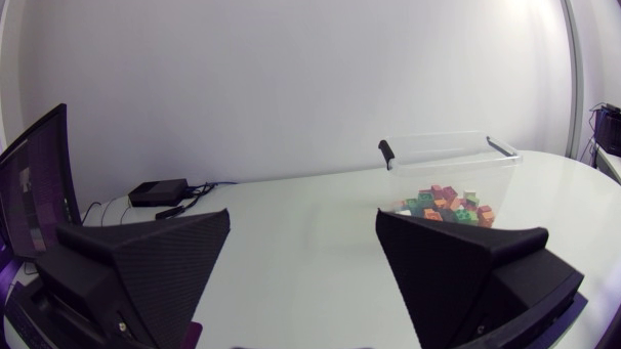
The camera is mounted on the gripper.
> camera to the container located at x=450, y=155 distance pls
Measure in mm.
483 mm
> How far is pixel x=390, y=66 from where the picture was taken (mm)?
658 mm
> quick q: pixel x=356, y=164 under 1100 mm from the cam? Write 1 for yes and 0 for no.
1
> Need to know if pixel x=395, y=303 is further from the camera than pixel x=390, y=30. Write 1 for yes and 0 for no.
0
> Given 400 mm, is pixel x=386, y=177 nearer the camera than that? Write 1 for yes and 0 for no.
0
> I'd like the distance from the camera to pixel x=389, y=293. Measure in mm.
331 mm
